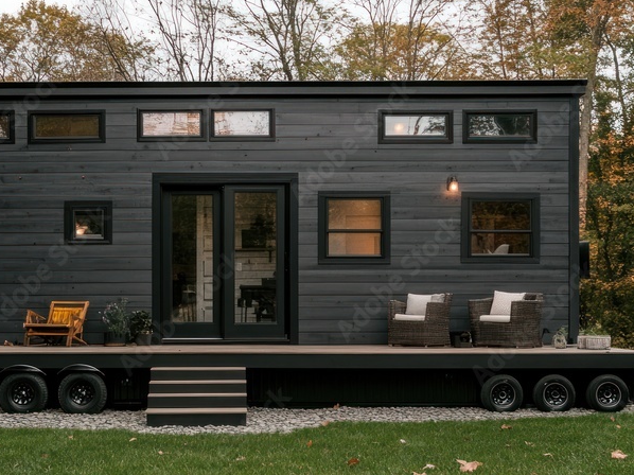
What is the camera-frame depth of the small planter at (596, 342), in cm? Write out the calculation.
Edges: (577, 342), (610, 342)
Physical size parallel to the image plane ≈ 37.6 cm
Size in pixels = 610 - 577 = 33 px
Focal length ≈ 700 px
Depth = focal length * physical size / size in pixels = 700 * 37.6 / 33 = 797.6 cm
